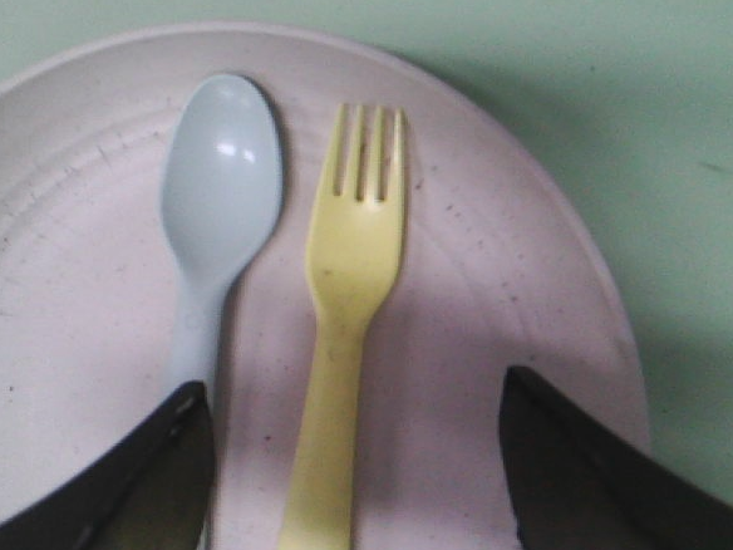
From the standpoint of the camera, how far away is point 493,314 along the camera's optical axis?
0.17m

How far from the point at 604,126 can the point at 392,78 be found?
0.217 ft

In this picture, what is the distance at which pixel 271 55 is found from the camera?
161 mm

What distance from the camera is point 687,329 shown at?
0.18 m

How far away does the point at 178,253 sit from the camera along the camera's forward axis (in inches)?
6.47

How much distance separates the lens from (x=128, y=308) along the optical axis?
172mm

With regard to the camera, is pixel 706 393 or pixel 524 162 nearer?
pixel 524 162

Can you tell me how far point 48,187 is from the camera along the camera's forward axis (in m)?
0.17

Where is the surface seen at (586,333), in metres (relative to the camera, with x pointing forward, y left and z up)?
(0.157, -0.055, -0.014)

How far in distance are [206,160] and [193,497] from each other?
9.5 centimetres

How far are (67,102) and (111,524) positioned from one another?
0.432 feet

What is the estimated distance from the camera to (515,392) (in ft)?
0.35

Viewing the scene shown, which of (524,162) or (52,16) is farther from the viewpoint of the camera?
(52,16)

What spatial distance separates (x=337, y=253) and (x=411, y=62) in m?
0.06

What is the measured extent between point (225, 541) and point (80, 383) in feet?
0.19

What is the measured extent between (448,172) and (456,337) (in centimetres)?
4.5

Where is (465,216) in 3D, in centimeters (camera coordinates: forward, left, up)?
(16.7, -2.7, 1.6)

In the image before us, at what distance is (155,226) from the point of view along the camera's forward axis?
0.17m

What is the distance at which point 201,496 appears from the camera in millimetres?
103

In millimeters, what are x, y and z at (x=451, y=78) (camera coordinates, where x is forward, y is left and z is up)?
(179, -25, 57)
